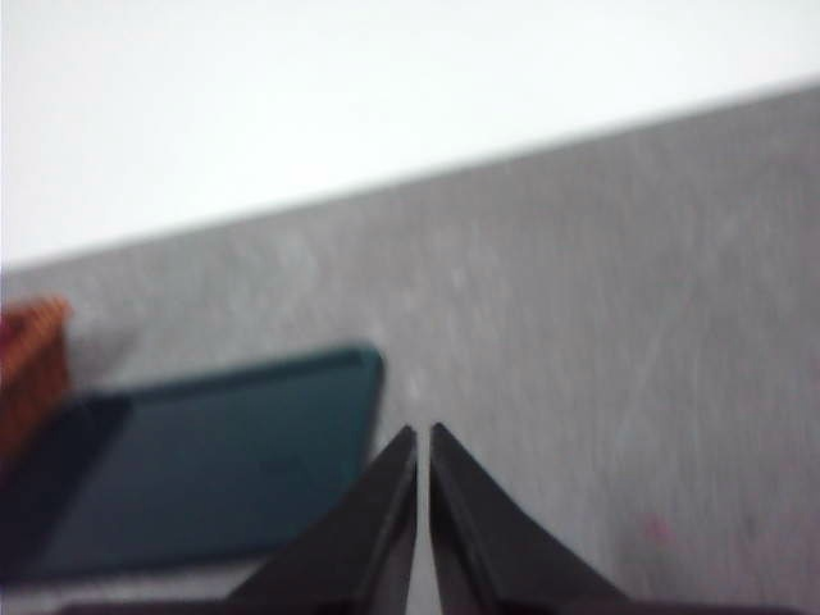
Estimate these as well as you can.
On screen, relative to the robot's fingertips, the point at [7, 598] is lower.
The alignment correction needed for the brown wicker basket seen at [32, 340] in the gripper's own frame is 293 mm to the left and 110 mm down.
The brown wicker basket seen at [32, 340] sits 430 mm from the gripper's fingertips.
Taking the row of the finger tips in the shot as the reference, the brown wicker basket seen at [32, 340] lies above it.
